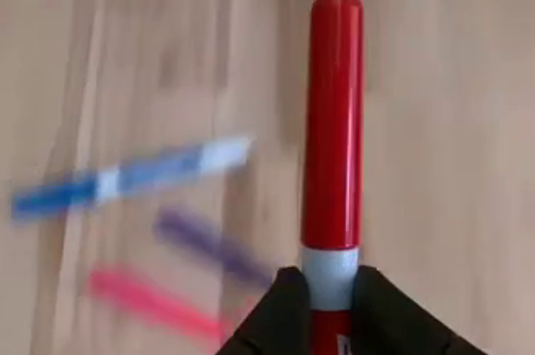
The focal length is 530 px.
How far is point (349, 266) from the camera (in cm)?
9.8
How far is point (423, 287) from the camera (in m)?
0.31
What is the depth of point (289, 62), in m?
0.35
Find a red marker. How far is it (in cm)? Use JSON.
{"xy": [335, 33], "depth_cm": 9.3}
